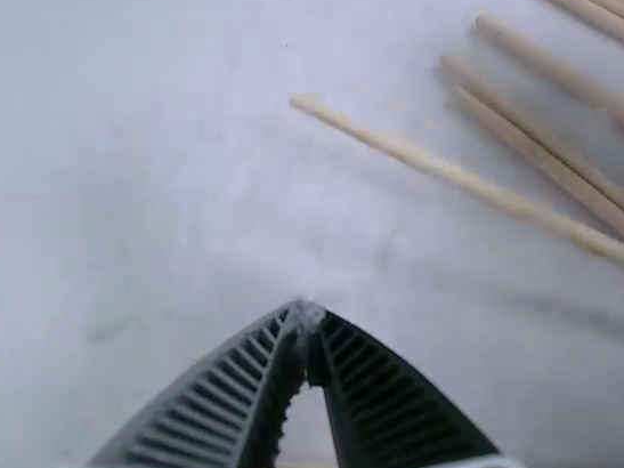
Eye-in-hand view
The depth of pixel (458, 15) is 18.5 cm.
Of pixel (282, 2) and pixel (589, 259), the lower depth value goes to pixel (589, 259).
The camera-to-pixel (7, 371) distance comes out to 16.8 cm.
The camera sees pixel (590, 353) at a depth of 13.8 cm.
